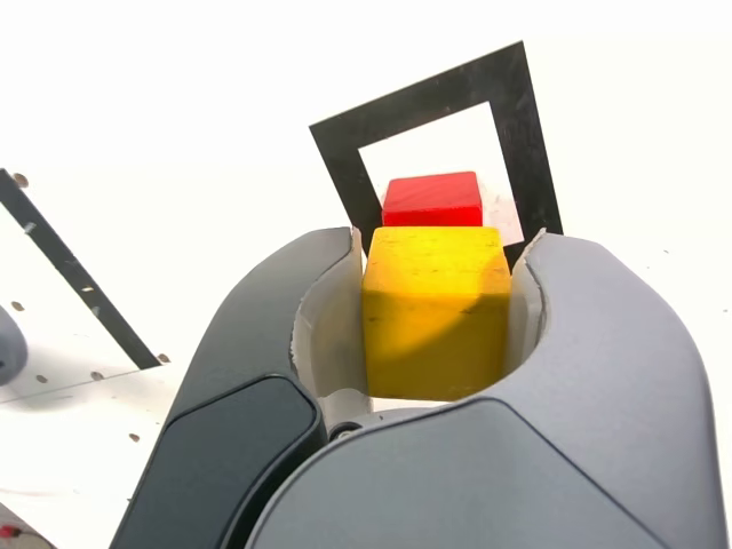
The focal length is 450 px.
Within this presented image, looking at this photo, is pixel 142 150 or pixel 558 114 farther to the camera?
pixel 142 150

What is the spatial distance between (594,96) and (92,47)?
0.222 meters

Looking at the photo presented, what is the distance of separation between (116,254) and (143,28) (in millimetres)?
128

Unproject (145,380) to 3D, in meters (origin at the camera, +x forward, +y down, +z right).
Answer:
(0.318, 0.075, -0.155)

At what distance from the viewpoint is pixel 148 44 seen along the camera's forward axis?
198 mm

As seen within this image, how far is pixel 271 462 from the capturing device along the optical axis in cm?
6.3

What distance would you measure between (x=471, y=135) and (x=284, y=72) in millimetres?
87

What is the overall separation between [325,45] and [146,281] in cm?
17.4

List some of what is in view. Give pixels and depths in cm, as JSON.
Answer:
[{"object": "narrow black strip", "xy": [70, 268], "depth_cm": 27.3}, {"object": "yellow cube", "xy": [434, 310], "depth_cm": 11.2}, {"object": "red cube", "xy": [431, 199], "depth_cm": 18.5}]

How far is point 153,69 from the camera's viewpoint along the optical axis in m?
0.203

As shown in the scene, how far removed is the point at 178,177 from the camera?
0.230 metres

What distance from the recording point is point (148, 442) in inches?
14.07

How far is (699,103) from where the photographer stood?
17.7 centimetres

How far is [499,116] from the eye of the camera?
0.191 meters

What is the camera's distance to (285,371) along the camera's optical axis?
0.076m

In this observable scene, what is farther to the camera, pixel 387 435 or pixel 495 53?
pixel 495 53

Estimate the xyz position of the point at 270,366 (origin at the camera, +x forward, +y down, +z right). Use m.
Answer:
(0.077, 0.016, -0.016)

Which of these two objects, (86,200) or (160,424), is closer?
(86,200)
